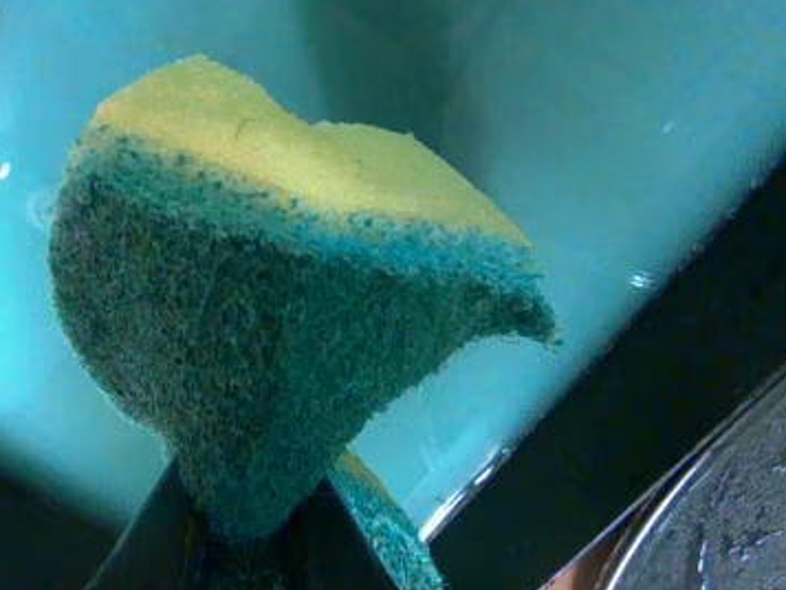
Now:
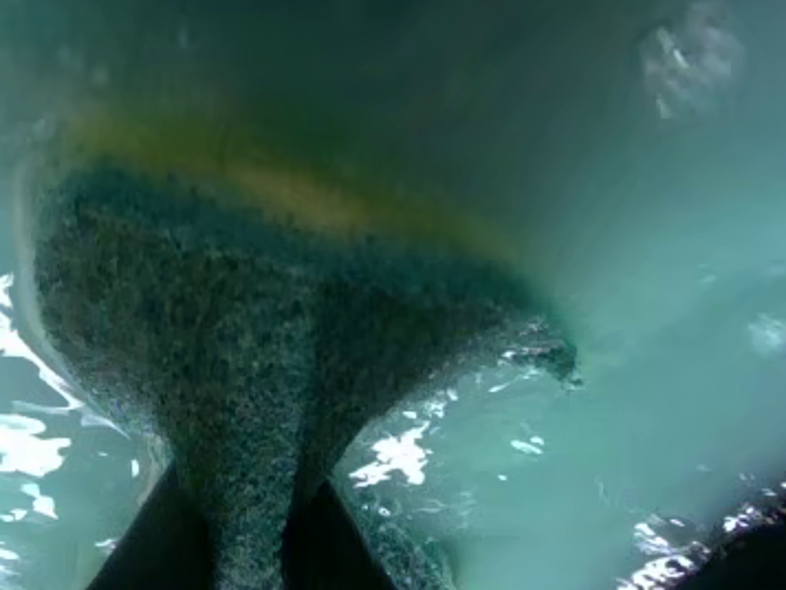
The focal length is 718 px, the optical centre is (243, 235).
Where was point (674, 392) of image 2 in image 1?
[660, 77]
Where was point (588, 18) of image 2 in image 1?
out of view
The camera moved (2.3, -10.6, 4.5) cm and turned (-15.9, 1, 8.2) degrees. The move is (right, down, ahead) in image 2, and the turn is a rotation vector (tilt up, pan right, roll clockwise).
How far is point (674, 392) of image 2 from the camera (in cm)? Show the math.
In image 1: (660, 77)
Lens distortion: small
With the camera's turn undone = (660, 77) rotated by (15.9, -1, -8.2) degrees = (648, -215)
Parallax in y = -215 - 392 = -607 px
Pixels from centre = -215 - 235 = -450 px
Depth = (focal length * move down - pixels from centre * move ahead) / parallax = (718 * (-10.6) - (-450) * 4.5) / (-607) = (-7610.8 - (-2025)) / (-607) = -5585.8 / (-607) = 9.2 cm
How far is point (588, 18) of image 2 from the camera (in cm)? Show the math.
In image 1: out of view, so can't triangulate
Estimated depth ~ 6.2 cm
